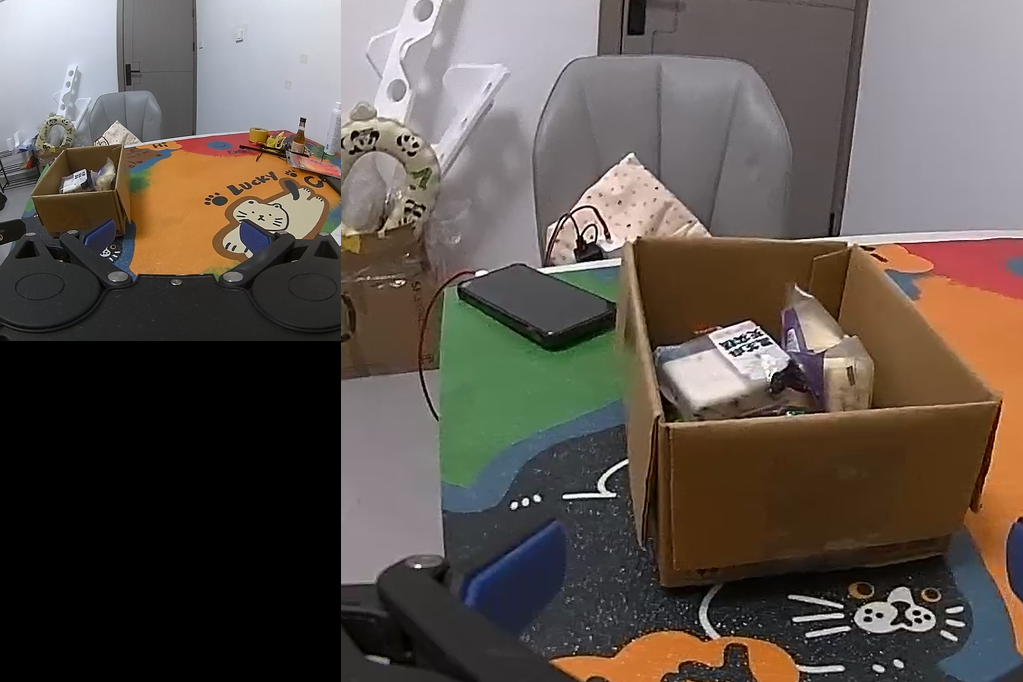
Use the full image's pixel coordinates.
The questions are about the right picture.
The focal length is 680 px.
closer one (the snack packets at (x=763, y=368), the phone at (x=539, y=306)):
The snack packets.
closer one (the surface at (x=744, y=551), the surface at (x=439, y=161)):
The surface at (x=744, y=551).
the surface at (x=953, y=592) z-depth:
0.30 m.
